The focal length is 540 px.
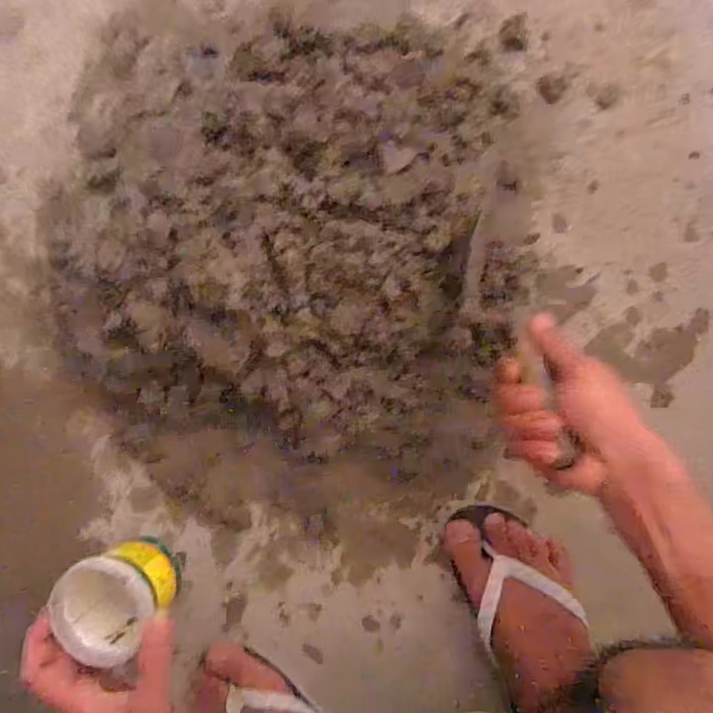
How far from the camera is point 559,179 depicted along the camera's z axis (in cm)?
57.0

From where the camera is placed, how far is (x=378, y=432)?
52.9cm

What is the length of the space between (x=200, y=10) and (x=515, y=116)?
1.114ft

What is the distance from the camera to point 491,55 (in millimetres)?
571

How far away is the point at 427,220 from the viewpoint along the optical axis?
20.91 inches

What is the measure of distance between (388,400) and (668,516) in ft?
0.818

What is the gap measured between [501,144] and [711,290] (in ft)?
0.865

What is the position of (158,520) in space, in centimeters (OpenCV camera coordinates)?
(-21.4, 17.8, 55.2)

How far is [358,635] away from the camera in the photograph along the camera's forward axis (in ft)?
1.810

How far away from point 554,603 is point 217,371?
39.4 cm

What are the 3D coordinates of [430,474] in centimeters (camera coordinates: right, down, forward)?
(7.6, 12.5, 55.5)

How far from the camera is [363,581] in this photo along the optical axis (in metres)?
0.558

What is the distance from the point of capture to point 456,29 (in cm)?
56.9

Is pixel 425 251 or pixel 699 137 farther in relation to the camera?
pixel 699 137

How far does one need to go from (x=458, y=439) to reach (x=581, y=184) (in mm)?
285

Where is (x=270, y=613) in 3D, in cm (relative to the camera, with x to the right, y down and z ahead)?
(-9.3, 27.8, 55.0)

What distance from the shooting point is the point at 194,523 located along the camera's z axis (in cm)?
55.1

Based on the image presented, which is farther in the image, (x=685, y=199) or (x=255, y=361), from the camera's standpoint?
(x=685, y=199)

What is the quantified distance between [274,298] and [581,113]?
0.363 meters

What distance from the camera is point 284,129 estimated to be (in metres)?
0.510

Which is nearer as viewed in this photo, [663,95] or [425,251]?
[425,251]
